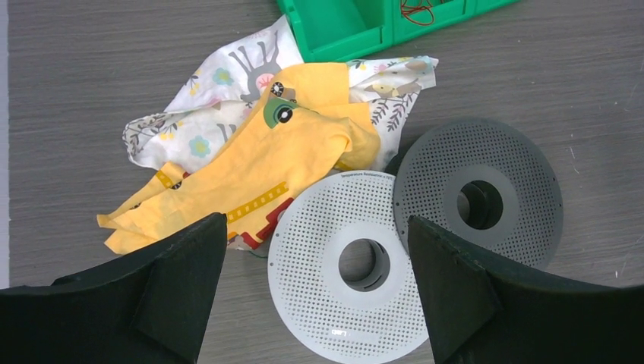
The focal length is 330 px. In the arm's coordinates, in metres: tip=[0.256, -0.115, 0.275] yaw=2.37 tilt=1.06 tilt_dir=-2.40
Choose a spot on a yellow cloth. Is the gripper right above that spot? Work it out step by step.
Yellow cloth: at (304, 134)
Spot straight below the gripper: (298, 236)
Error right in the picture ≈ 0.004 m
Error up in the picture ≈ 0.104 m
Picture right, in the arm's axes = (cos(yaw), sin(yaw)) = (cos(2.37), sin(2.37)) = (-0.717, 0.697)
Picture up, in the arm's axes = (-sin(yaw), cos(yaw)) = (-0.697, -0.717)
Move = error right * picture right + error up * picture up = 0.004 * (-0.717, 0.697) + 0.104 * (-0.697, -0.717) = (-0.075, -0.072) m
Target = tip + move = (0.256, -0.115) + (-0.075, -0.072) = (0.181, -0.187) m
Distance to move = sqrt((-0.075)^2 + (-0.072)^2) = 0.104 m
Lined up (within 0.02 m)? 0.104 >= 0.02, so no
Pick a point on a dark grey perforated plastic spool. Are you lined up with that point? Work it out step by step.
Dark grey perforated plastic spool: at (472, 149)
Spot straight below the gripper: (298, 236)
Error right in the picture ≈ 0.192 m
Error up in the picture ≈ 0.096 m
Picture right, in the arm's axes = (cos(yaw), sin(yaw)) = (cos(2.37), sin(2.37)) = (-0.717, 0.697)
Picture up, in the arm's axes = (-sin(yaw), cos(yaw)) = (-0.697, -0.717)
Move = error right * picture right + error up * picture up = 0.192 * (-0.717, 0.697) + 0.096 * (-0.697, -0.717) = (-0.205, 0.065) m
Target = tip + move = (0.256, -0.115) + (-0.205, 0.065) = (0.051, -0.050) m
Distance to move = sqrt((-0.205)^2 + 0.065^2) = 0.215 m
Lined up (within 0.02 m)? 0.215 >= 0.02, so no
